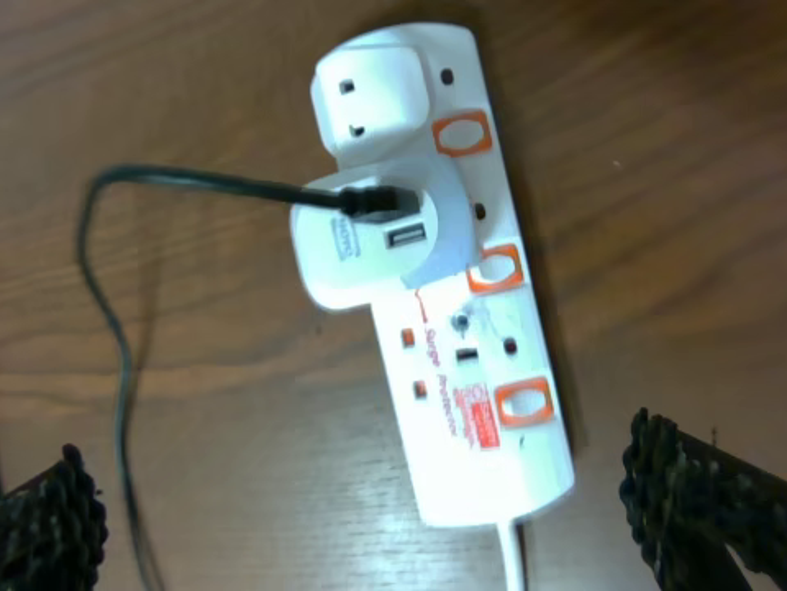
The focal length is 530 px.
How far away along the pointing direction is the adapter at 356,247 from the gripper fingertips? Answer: 11.0 centimeters
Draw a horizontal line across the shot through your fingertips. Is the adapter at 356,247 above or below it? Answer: above
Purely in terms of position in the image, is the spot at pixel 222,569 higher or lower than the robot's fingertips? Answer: lower
